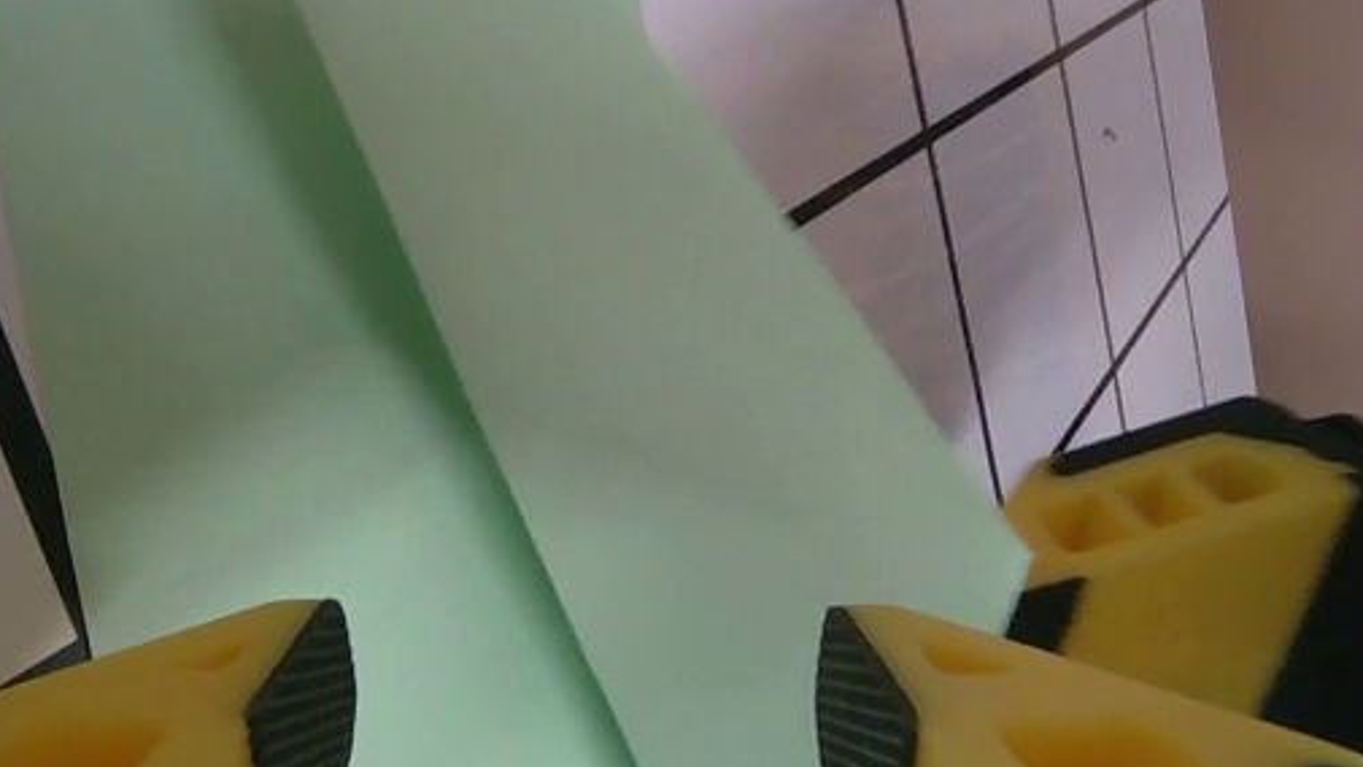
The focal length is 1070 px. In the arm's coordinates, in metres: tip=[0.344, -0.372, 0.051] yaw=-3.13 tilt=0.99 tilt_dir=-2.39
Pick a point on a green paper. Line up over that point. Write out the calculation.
Green paper: at (260, 419)
Going straight down, the gripper lands at: (320, 598)
Error right in the image ≈ -0.009 m
Error up in the image ≈ 0.020 m
Image right, in the arm's axes = (cos(yaw), sin(yaw)) = (cos(-3.13), sin(-3.13)) = (-1.000, -0.012)
Image up, in the arm's axes = (-sin(yaw), cos(yaw)) = (0.012, -1.000)
Move = error right * image right + error up * image up = -0.009 * (-1.000, -0.012) + 0.020 * (0.012, -1.000) = (0.009, -0.020) m
Goal = tip + move = (0.344, -0.372) + (0.009, -0.020) = (0.353, -0.392) m
Distance to move = sqrt(0.009^2 + (-0.020)^2) = 0.022 m
Lined up before the move (within 0.02 m)? 0.022 >= 0.02, so no
